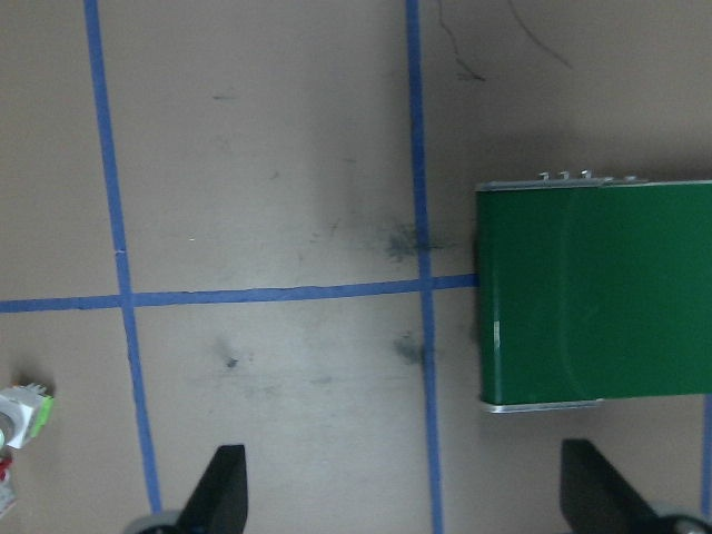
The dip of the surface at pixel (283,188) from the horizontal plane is 0°.
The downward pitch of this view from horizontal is 81°.
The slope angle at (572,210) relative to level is 7°.
